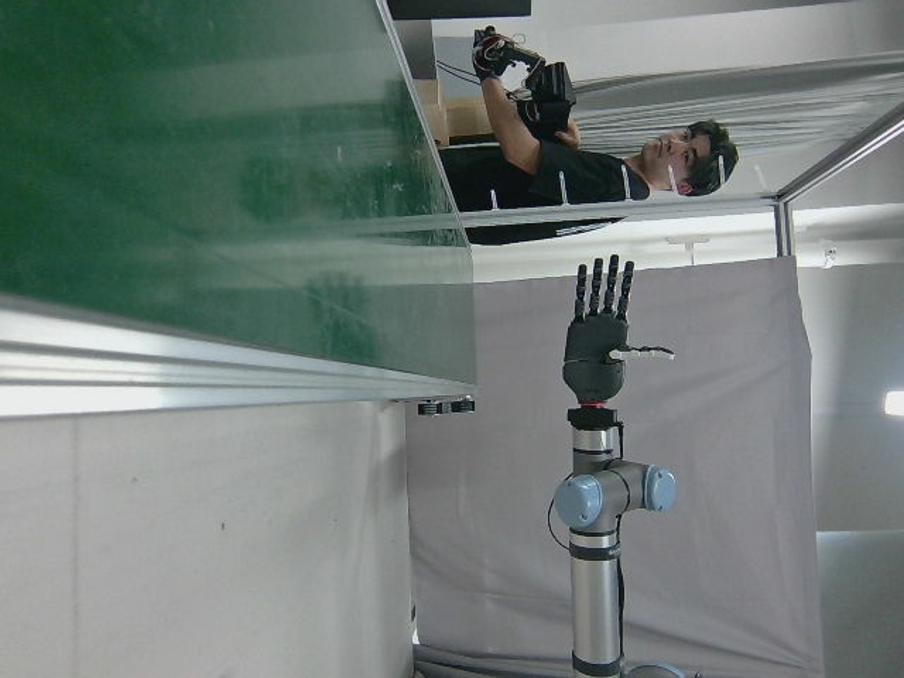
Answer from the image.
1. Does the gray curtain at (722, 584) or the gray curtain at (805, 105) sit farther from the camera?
the gray curtain at (805, 105)
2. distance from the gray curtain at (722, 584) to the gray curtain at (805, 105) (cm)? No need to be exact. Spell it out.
two hundred one centimetres
